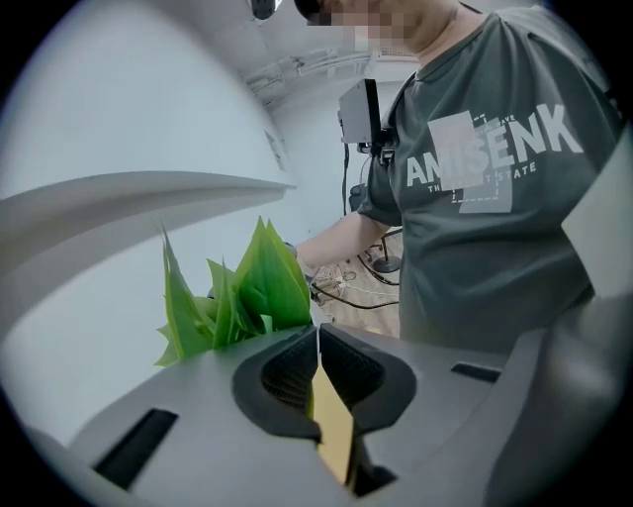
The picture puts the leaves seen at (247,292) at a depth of 0.10 m.
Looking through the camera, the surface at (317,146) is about 2.27 m away.
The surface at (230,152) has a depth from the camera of 0.69 m.
